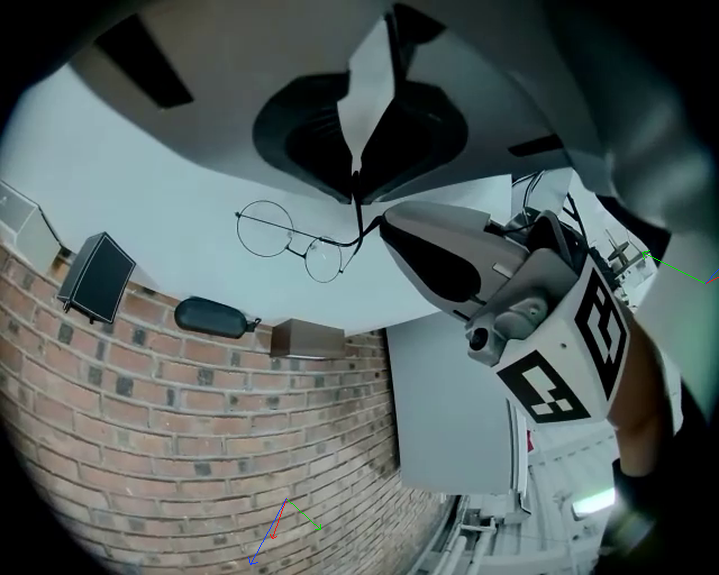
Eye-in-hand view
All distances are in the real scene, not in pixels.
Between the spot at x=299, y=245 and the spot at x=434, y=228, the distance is 16 centimeters.
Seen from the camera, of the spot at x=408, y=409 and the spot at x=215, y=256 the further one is the spot at x=408, y=409.
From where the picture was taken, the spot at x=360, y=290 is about 33 centimeters away.
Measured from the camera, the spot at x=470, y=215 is 9 centimeters away.
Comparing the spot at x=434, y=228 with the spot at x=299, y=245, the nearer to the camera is the spot at x=434, y=228.
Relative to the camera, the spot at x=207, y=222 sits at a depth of 15 centimeters.
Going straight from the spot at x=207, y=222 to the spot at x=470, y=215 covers 25 centimeters.
